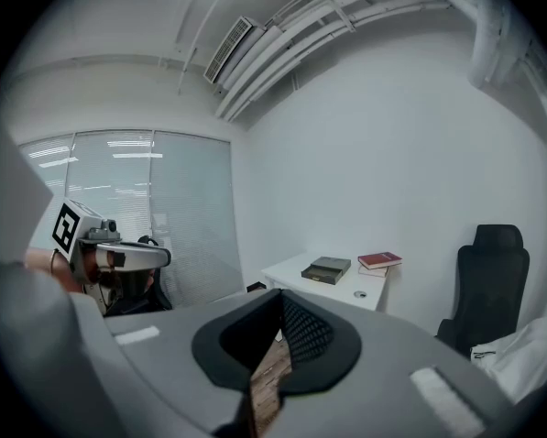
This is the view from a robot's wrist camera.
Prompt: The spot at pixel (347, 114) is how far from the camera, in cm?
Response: Roughly 92 centimeters.

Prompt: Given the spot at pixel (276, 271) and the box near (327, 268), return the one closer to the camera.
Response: The box near (327, 268), I think.

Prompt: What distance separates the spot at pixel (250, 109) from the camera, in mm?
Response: The spot at pixel (250, 109) sits about 1923 millimeters away.

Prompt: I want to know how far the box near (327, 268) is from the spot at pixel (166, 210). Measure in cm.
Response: Approximately 177 centimeters.

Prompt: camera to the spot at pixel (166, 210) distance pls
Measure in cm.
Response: Somewhere near 142 centimeters.

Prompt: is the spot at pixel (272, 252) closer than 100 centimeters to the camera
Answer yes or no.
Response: No.

